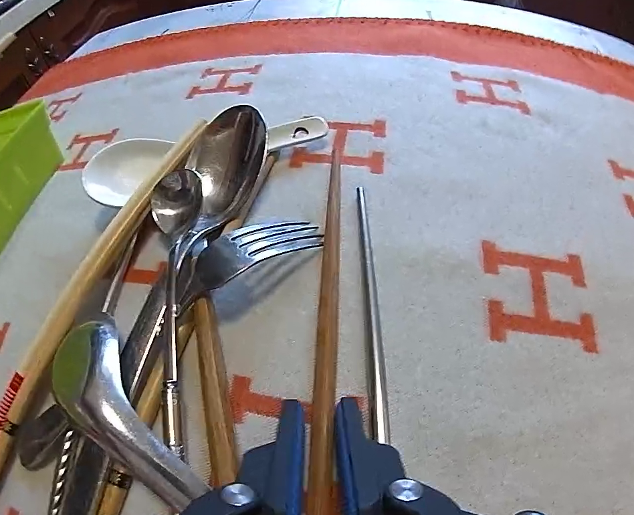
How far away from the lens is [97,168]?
0.184 m

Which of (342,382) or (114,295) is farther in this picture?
(114,295)

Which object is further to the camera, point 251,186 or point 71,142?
point 71,142

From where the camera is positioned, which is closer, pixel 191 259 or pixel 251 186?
pixel 191 259

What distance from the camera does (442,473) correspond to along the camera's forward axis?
10.9 centimetres

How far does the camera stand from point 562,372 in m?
0.123

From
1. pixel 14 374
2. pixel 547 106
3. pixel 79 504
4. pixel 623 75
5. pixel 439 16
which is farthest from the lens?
pixel 439 16

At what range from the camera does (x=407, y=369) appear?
13.2 centimetres

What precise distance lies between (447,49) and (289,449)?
0.945 feet

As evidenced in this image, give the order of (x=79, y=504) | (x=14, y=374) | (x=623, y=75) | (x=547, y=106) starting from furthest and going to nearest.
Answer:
(x=623, y=75)
(x=547, y=106)
(x=14, y=374)
(x=79, y=504)

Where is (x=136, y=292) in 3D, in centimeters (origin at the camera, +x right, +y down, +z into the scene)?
(-7.8, 1.3, 16.4)

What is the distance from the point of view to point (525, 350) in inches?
5.13

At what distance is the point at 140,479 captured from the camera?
107 mm

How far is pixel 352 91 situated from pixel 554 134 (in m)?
0.122

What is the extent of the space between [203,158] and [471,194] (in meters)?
0.121

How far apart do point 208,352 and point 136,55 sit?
33.9 cm

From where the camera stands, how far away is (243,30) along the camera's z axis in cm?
32.5

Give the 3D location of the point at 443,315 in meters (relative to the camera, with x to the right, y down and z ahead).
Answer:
(0.046, 0.020, 0.143)

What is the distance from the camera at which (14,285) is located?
18.0 cm

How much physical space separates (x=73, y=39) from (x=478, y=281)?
2.457 feet

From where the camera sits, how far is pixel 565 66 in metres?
0.253

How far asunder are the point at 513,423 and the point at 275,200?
0.441ft

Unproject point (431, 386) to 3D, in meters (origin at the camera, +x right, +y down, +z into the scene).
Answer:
(0.038, 0.042, 0.127)
